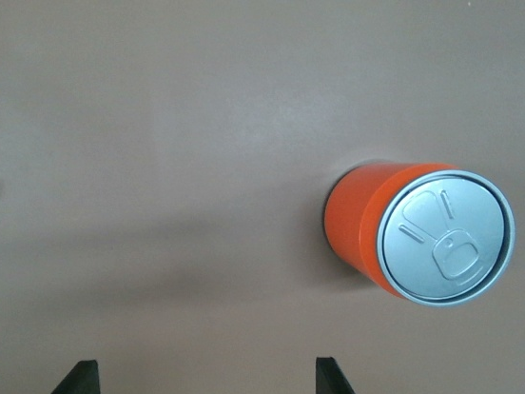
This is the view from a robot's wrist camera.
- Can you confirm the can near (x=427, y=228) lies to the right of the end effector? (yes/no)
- yes
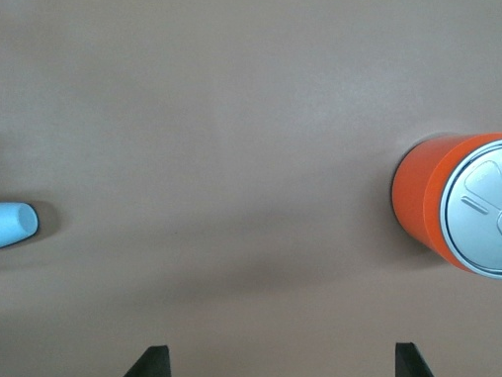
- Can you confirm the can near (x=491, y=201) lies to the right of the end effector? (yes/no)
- yes
